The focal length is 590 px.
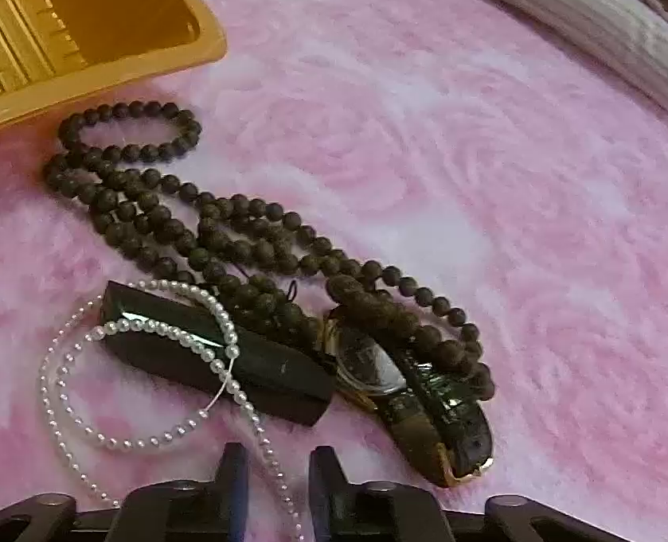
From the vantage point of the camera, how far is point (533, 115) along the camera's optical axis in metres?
0.424

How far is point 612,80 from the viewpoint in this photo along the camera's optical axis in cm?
57.0

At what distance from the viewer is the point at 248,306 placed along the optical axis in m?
0.193

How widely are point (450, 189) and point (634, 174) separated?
21.2 cm

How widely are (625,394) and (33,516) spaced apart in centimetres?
25.1

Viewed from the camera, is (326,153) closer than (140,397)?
No

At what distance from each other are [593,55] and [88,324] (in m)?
0.597

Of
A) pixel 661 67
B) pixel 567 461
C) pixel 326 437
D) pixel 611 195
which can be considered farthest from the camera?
pixel 661 67

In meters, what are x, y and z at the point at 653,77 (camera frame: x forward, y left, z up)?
(0.546, -0.343, 0.210)

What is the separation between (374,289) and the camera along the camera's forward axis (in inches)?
9.01

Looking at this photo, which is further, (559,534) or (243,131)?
(243,131)

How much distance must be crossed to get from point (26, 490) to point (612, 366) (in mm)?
248

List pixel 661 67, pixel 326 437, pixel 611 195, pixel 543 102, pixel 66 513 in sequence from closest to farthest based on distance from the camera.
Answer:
pixel 66 513, pixel 326 437, pixel 611 195, pixel 543 102, pixel 661 67

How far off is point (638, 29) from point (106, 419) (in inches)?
24.64

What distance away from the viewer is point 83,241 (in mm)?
198

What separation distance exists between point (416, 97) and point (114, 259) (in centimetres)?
24.5

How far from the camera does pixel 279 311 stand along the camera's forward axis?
192 millimetres

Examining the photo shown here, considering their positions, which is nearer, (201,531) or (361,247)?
(201,531)

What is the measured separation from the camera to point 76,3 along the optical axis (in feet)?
0.876

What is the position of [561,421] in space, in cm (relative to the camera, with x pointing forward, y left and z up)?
(22.3, -9.3, -5.9)

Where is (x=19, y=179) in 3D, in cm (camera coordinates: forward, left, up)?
(20.7, 12.1, 3.8)

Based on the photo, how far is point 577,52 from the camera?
58.6 cm

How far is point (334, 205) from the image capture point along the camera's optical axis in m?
0.269
